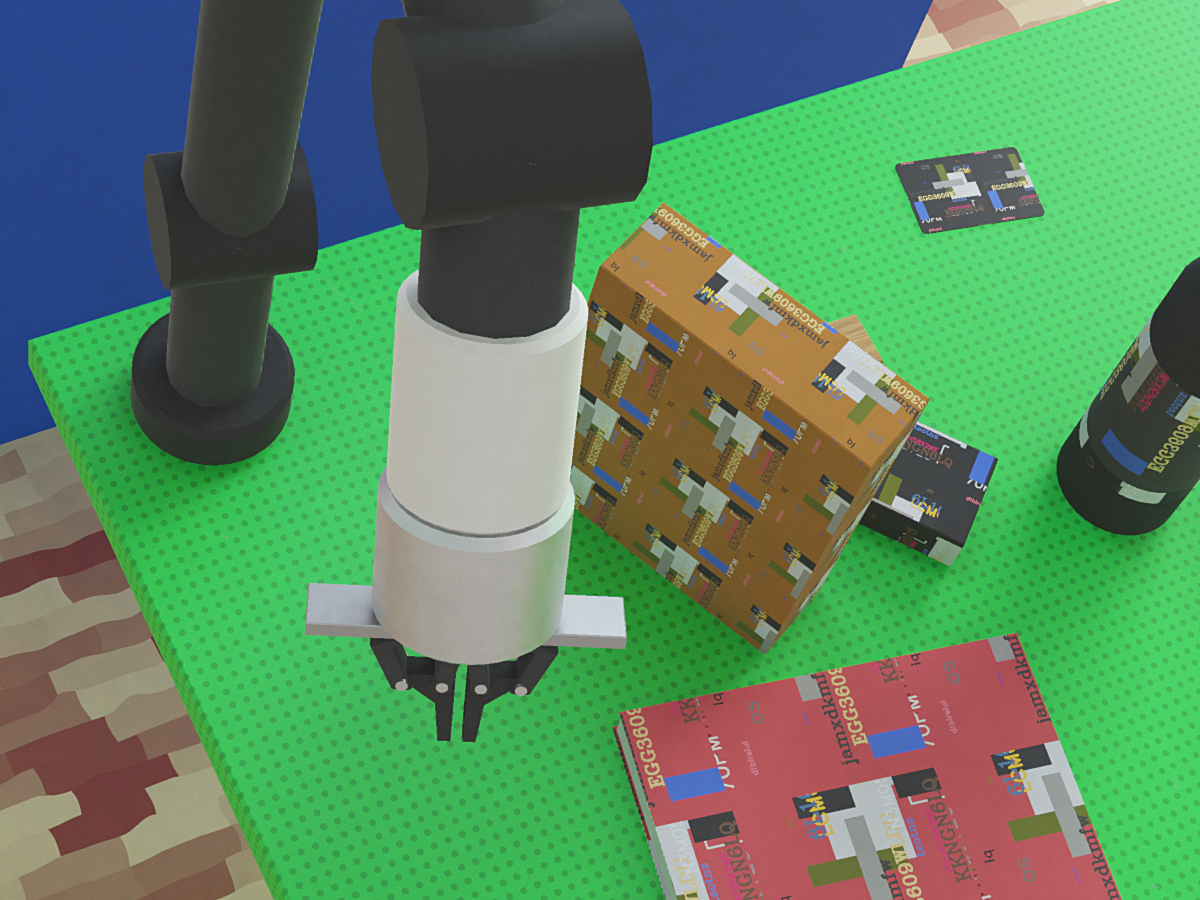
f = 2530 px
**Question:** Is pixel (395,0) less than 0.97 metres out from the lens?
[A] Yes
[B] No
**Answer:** B

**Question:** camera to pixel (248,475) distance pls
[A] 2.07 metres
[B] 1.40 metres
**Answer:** B

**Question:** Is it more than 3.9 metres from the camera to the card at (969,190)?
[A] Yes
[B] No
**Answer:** B

